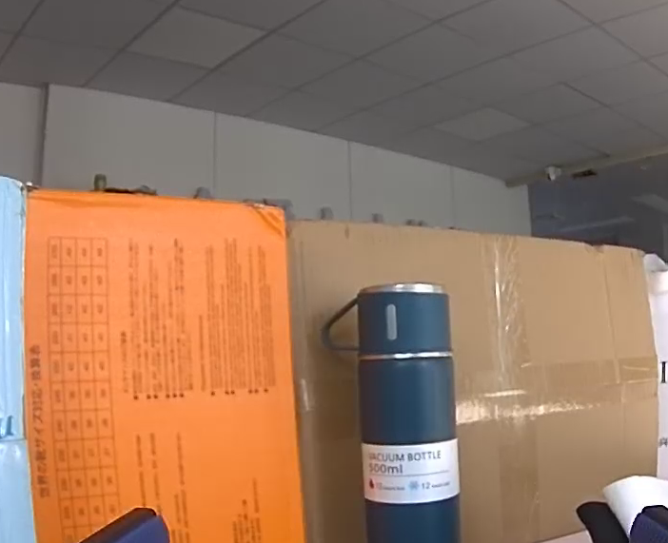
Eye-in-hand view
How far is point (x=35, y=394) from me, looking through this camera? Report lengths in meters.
0.394 m
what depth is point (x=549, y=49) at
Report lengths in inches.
146.6 in
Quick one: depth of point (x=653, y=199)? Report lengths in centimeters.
565.3 cm
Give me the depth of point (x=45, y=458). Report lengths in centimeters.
39.1 cm
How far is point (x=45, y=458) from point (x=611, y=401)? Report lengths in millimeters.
508 mm
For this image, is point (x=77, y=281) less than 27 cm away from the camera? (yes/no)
no
